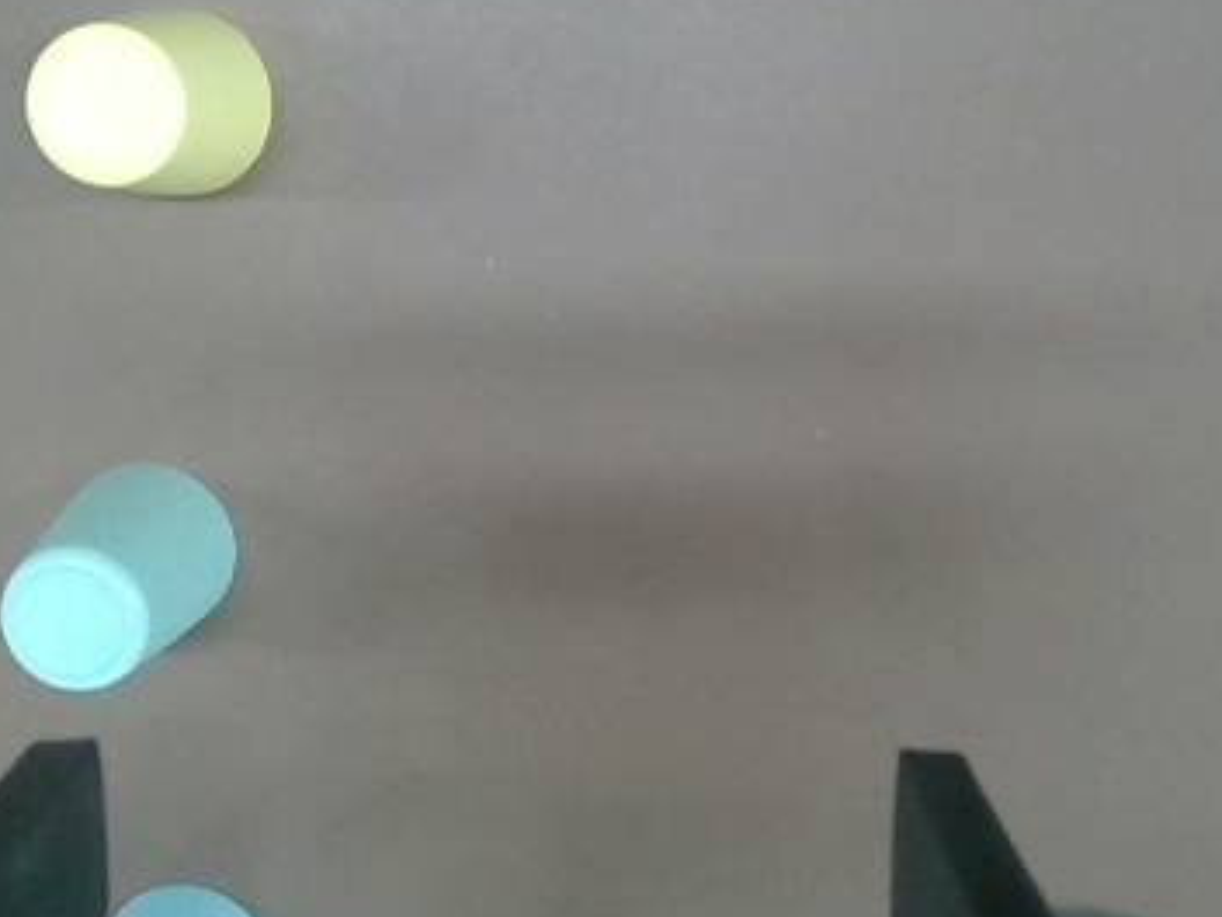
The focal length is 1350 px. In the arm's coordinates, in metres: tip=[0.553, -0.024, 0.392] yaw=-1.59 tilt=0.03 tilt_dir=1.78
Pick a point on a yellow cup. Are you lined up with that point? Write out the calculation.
Yellow cup: at (144, 102)
Going straight down, the gripper lands at: (595, 316)
Error right in the image ≈ -0.154 m
Error up in the image ≈ 0.088 m
Image right, in the arm's axes = (cos(yaw), sin(yaw)) = (cos(-1.59), sin(-1.59)) = (-0.019, -1.000)
Image up, in the arm's axes = (-sin(yaw), cos(yaw)) = (1.000, -0.019)
Move = error right × image right + error up × image up = -0.154 × (-0.019, -1.000) + 0.088 × (1.000, -0.019) = (0.091, 0.152) m
Goal = tip + move = (0.553, -0.024) + (0.091, 0.152) = (0.644, 0.128) m
Distance to move = √(0.091² + 0.152²) = 0.177 m
Lined up (within 0.02 m)? 0.177 ≥ 0.02, so no
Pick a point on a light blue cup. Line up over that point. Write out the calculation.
Light blue cup: at (126, 571)
Going straight down, the gripper lands at: (595, 316)
Error right in the image ≈ -0.174 m
Error up in the image ≈ -0.084 m
Image right, in the arm's axes = (cos(yaw), sin(yaw)) = (cos(-1.59), sin(-1.59)) = (-0.019, -1.000)
Image up, in the arm's axes = (-sin(yaw), cos(yaw)) = (1.000, -0.019)
Move = error right × image right + error up × image up = -0.174 × (-0.019, -1.000) + (-0.084) × (1.000, -0.019) = (-0.081, 0.176) m
Goal = tip + move = (0.553, -0.024) + (-0.081, 0.176) = (0.472, 0.152) m
Distance to move = √((-0.081)² + 0.176²) = 0.194 m
Already lined up (within 0.02 m)? 0.194 ≥ 0.02, so no
